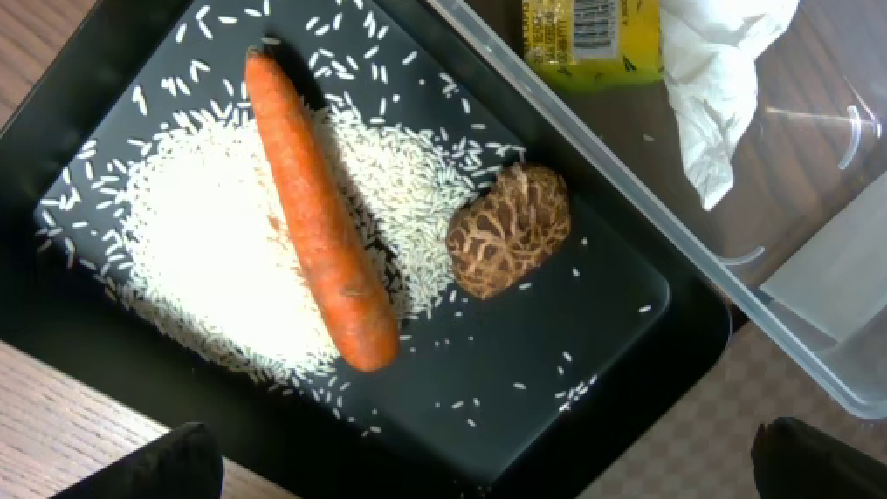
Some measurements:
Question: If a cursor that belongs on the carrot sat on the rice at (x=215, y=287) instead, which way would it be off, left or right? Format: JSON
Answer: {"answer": "left"}

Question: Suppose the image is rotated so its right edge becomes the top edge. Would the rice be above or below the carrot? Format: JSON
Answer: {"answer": "below"}

